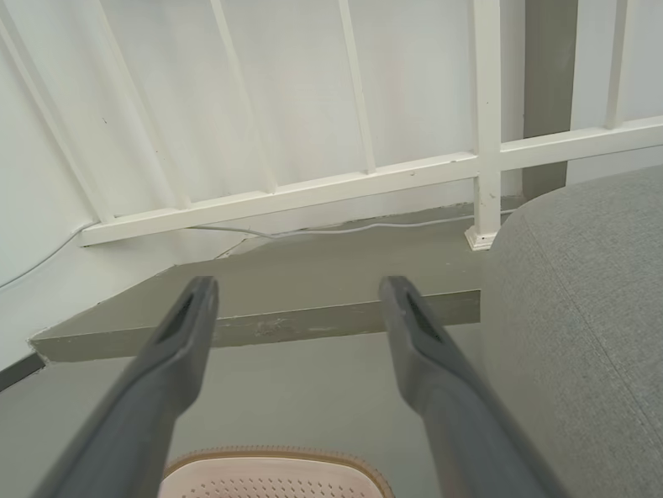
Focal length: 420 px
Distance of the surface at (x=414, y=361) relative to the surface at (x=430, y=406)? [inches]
around 0.4 in
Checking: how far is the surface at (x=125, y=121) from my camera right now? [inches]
around 34.5 in
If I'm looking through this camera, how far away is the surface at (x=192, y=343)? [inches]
around 3.3 in
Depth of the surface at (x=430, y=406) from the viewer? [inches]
around 3.2 in
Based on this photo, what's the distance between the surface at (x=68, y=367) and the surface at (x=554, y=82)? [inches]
around 47.3 in
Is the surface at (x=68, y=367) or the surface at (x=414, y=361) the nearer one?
the surface at (x=414, y=361)
